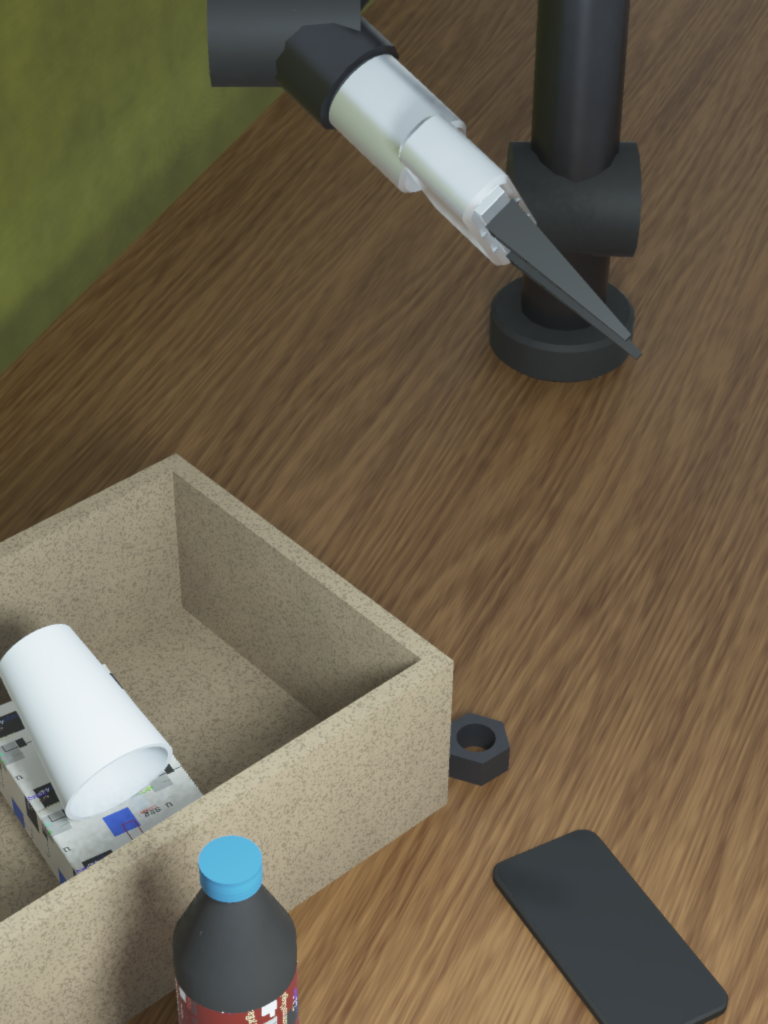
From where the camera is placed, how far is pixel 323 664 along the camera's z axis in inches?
49.79

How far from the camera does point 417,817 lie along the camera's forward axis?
48.50 inches

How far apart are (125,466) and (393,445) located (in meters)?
0.200

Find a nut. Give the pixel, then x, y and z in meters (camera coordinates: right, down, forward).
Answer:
[481,737], at (0.061, 0.141, 1.280)

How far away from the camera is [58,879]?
1193 millimetres

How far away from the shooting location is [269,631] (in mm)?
1300

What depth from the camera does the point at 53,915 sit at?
102.7 cm

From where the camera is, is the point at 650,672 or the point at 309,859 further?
the point at 650,672

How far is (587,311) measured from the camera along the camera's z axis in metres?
1.244

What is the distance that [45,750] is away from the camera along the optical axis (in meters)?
1.149

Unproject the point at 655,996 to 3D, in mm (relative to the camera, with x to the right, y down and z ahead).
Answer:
(150, 268, 1128)

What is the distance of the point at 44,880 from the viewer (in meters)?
1.194

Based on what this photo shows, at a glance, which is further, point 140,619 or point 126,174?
point 126,174

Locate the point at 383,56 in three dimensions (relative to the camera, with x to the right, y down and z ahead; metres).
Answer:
(0.000, -0.281, 1.258)

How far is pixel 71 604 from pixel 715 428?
0.528 m

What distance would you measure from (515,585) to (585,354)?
24.8 centimetres

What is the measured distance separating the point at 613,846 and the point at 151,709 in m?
0.307

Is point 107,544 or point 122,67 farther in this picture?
point 122,67

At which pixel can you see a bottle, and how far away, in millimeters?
(235,944), 971 millimeters
